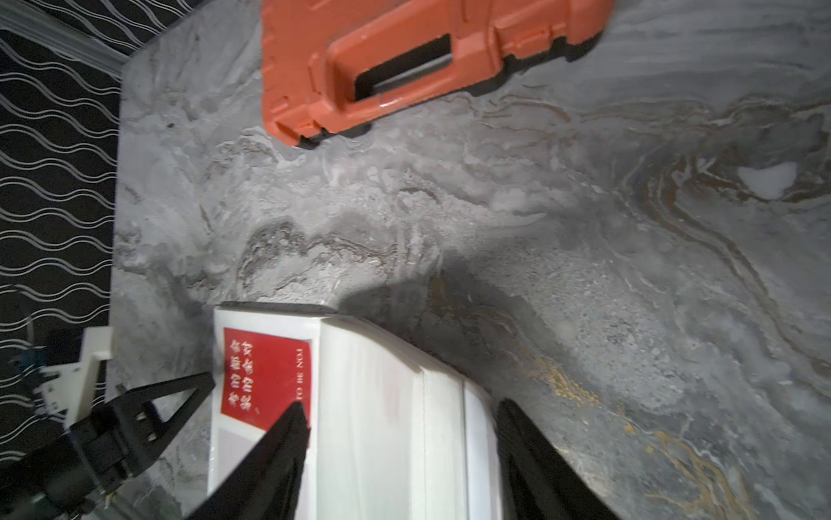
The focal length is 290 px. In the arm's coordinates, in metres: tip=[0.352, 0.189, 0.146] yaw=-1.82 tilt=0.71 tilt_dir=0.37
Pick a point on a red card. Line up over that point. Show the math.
Red card: at (266, 362)
Spot straight below the gripper: (487, 345)
Gap right in the picture: about -0.208 m
Gap up in the picture: about -0.029 m
Picture right, in the arm's axes = (cos(yaw), sin(yaw)) = (cos(-1.82), sin(-1.82)) = (-0.247, -0.969)
Picture up, in the arm's axes = (-sin(yaw), cos(yaw)) = (0.969, -0.247)
Move = gap right * picture right + gap up * picture up = -0.208 * (-0.247, -0.969) + (-0.029) * (0.969, -0.247) = (0.023, 0.209) m
Target = tip + move = (0.352, 0.189) + (0.023, 0.209) = (0.375, 0.398) m
Length of the move = sqrt(0.023^2 + 0.209^2) = 0.210 m
Lined up before the move (within 0.02 m)? 0.210 >= 0.02, so no
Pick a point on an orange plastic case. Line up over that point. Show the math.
Orange plastic case: at (327, 40)
Spot straight below the gripper: (487, 345)
Gap right in the picture: about -0.103 m
Gap up in the picture: about 0.217 m
Picture right, in the arm's axes = (cos(yaw), sin(yaw)) = (cos(-1.82), sin(-1.82)) = (-0.247, -0.969)
Picture up, in the arm's axes = (-sin(yaw), cos(yaw)) = (0.969, -0.247)
Move = gap right * picture right + gap up * picture up = -0.103 * (-0.247, -0.969) + 0.217 * (0.969, -0.247) = (0.236, 0.046) m
Target = tip + move = (0.352, 0.189) + (0.236, 0.046) = (0.588, 0.235) m
Length of the move = sqrt(0.236^2 + 0.046^2) = 0.240 m
Lined up before the move (within 0.02 m)? 0.240 >= 0.02, so no
